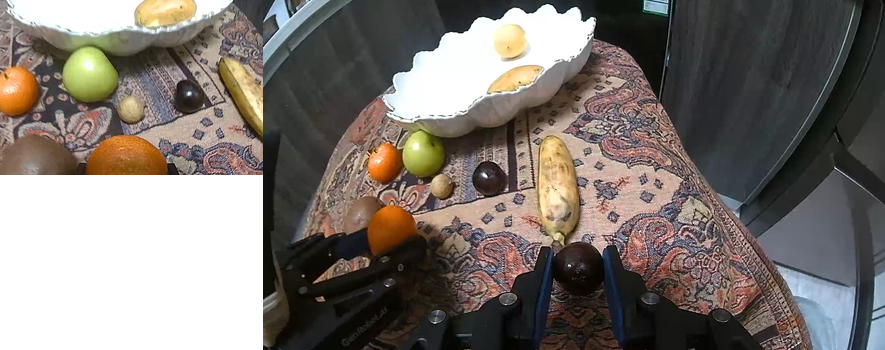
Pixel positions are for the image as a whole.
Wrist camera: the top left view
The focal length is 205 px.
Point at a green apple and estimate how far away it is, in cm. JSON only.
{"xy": [89, 74], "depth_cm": 15.8}
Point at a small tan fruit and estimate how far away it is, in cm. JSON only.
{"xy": [130, 108], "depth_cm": 16.5}
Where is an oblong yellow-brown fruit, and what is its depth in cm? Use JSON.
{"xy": [165, 9], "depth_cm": 20.1}
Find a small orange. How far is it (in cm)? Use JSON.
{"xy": [15, 90], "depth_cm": 16.2}
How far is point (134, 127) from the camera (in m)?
0.175
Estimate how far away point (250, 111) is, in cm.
15.8
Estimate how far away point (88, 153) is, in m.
0.163
